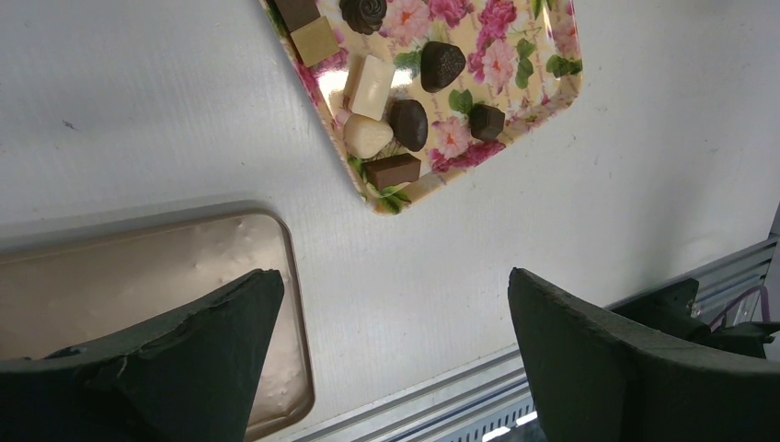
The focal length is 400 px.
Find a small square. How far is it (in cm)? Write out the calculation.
Position in the image: (315, 41)
Edges: (297, 51), (333, 32)
Size in the image = sqrt((333 - 297)^2 + (51 - 32)^2) = 41 px
True size: about 2.4 cm
Distance = focal length * true size / size in the image = 400 * 2.4 / 41 = 23.4 cm
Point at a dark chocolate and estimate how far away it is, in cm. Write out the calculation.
Position in the image: (407, 112)
Edges: (408, 99), (408, 148)
Size in the image = 148 - 99 = 49 px
True size: about 3.2 cm
Distance = focal length * true size / size in the image = 400 * 3.2 / 49 = 26.1 cm
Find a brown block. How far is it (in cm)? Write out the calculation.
Position in the image: (391, 170)
Edges: (367, 177), (421, 164)
Size in the image = sqrt((421 - 367)^2 + (177 - 164)^2) = 56 px
True size: about 3.9 cm
Distance = focal length * true size / size in the image = 400 * 3.9 / 56 = 27.9 cm
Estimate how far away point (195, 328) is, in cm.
8.9
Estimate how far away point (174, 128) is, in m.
0.231
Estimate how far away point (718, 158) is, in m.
0.481
